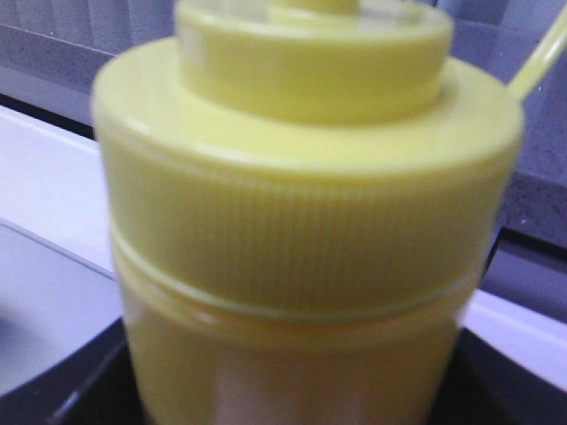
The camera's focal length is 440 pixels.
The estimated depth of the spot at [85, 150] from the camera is 44 cm.
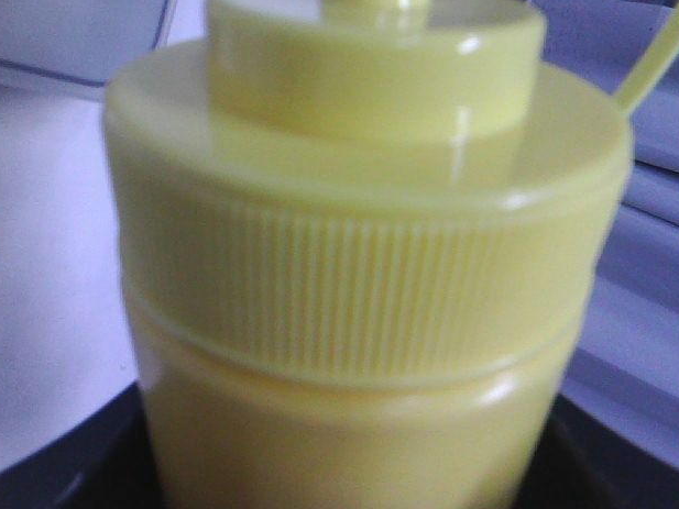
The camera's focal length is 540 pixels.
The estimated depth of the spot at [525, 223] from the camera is 6 cm.
